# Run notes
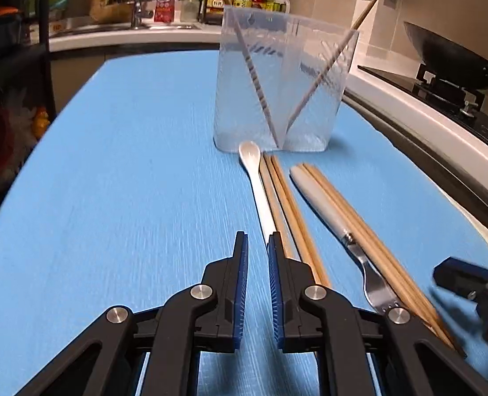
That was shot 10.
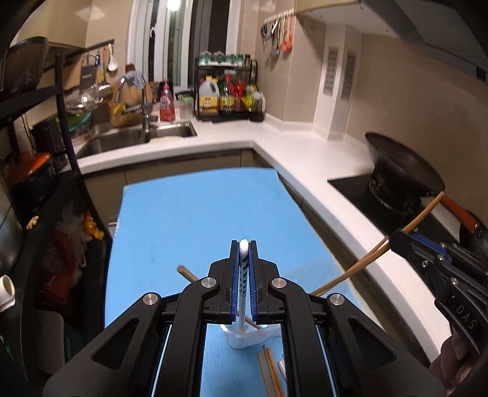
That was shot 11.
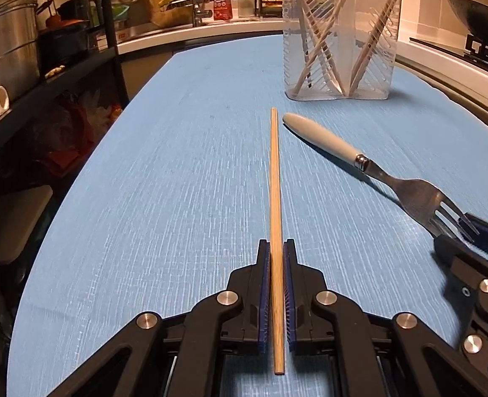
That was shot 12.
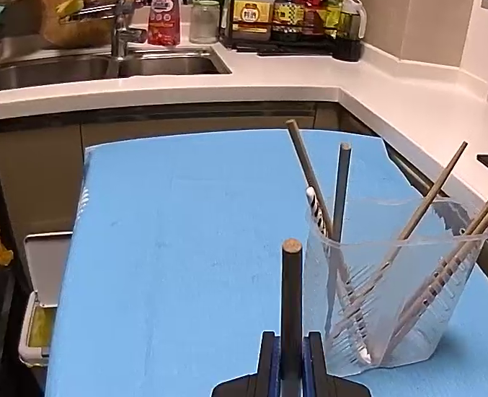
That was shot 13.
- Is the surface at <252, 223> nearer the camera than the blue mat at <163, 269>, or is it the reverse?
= blue mat at <163, 269>
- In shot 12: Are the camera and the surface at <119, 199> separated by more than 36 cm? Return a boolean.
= False
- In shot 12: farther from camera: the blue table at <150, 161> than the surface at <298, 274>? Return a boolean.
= True
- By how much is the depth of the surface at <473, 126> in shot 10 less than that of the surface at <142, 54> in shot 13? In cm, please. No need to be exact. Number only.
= 90
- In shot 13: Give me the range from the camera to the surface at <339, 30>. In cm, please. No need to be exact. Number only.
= 130
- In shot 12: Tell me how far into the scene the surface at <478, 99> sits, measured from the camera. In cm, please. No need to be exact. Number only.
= 28
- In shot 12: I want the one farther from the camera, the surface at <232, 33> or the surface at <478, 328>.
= surface at <232, 33>
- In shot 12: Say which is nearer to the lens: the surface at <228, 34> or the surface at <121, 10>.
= surface at <228, 34>
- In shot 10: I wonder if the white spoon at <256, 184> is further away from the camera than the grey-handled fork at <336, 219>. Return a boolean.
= True
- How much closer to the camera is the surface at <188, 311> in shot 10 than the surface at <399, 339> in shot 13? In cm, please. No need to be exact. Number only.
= 29
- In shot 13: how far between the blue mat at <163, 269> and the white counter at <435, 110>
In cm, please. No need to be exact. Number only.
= 74
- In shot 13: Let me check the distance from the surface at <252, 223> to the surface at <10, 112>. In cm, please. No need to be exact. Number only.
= 63
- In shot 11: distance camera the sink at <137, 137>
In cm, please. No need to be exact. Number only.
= 92
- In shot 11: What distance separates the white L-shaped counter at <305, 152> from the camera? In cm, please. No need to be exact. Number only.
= 76
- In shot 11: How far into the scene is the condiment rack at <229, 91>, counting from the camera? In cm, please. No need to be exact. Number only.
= 103
